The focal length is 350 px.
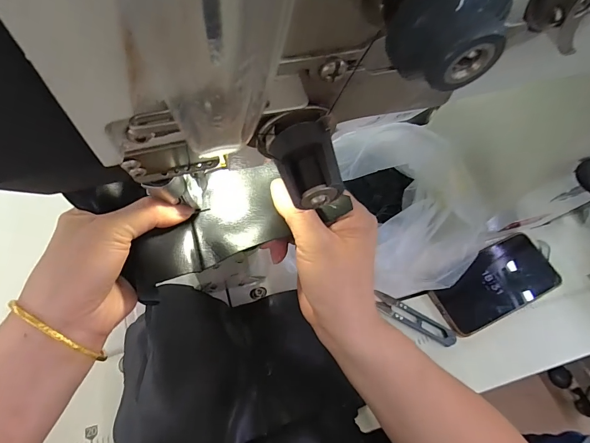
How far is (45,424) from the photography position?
0.21m

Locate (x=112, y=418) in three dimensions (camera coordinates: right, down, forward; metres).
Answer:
(-0.179, 0.194, 0.340)

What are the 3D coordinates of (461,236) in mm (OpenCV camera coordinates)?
(171, 15, 374)

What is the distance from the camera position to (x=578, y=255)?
18.79 inches

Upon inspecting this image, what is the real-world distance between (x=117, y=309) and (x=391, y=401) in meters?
0.20

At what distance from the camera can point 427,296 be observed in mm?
425

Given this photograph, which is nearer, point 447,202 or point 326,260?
point 326,260

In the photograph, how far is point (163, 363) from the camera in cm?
32.6

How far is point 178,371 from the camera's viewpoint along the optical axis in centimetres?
31.7

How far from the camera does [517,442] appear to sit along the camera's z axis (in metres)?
0.29

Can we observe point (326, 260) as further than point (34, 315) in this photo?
Yes

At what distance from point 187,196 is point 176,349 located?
0.18m

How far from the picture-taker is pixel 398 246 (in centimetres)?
39.6

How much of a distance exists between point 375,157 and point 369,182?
0.430 feet

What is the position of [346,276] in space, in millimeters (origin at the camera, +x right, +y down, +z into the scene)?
(34, 36, 235)

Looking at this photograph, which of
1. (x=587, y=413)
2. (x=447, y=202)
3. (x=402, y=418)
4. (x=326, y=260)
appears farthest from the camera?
(x=587, y=413)

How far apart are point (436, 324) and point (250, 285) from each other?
214mm

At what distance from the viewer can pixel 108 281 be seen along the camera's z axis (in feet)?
0.68

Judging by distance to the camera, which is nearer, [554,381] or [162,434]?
[162,434]

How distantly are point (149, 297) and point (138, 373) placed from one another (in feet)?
0.55

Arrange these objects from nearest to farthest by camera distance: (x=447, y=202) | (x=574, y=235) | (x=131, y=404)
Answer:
(x=131, y=404) < (x=447, y=202) < (x=574, y=235)

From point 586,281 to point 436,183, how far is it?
251mm

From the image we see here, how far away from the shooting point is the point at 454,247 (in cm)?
37.6
